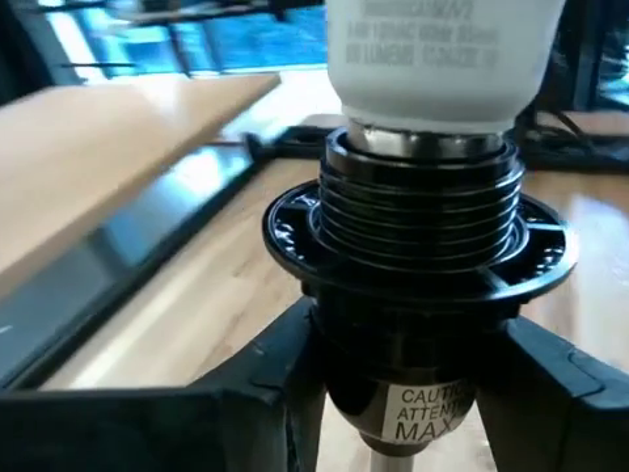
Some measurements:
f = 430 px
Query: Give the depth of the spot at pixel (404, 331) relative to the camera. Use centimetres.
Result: 7.3 cm
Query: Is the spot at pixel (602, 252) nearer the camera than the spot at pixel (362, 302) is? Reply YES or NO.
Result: NO
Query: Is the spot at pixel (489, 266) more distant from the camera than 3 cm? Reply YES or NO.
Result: YES
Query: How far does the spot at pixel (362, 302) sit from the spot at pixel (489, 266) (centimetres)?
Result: 2.4 cm
